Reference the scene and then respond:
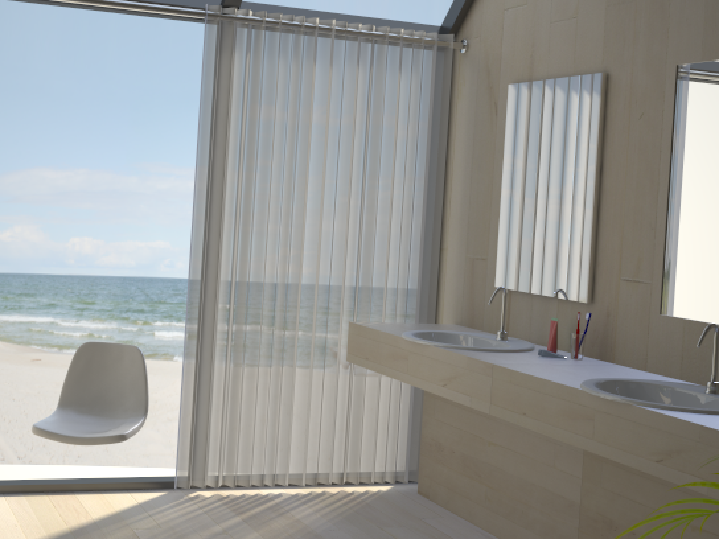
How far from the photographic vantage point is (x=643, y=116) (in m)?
4.26

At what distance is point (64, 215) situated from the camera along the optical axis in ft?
48.5

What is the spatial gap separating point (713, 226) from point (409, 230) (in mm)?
1707

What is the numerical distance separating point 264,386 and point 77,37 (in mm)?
10619

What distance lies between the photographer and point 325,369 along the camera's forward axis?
17.4ft

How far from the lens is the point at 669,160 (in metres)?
4.13

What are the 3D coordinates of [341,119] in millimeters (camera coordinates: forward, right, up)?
(5245, -81, 675)

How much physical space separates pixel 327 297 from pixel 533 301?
924 millimetres

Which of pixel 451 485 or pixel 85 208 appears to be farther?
pixel 85 208

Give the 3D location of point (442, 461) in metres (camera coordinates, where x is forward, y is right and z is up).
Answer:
(5.22, 0.36, -0.84)

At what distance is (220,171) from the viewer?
16.4ft

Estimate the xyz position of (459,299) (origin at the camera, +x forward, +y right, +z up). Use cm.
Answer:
(540, 45, -13)

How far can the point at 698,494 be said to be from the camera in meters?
3.77

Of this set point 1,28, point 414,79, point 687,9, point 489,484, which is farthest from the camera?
point 1,28

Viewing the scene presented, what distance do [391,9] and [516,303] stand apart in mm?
10992

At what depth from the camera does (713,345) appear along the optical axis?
3.92 meters

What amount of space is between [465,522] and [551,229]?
1285 mm

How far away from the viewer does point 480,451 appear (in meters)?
4.94

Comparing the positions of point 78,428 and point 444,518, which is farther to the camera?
point 444,518

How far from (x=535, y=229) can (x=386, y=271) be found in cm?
80

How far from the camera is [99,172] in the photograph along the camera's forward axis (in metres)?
14.9

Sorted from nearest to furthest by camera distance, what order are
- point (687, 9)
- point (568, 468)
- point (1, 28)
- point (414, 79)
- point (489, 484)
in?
1. point (687, 9)
2. point (568, 468)
3. point (489, 484)
4. point (414, 79)
5. point (1, 28)

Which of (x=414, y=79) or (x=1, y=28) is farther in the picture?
(x=1, y=28)
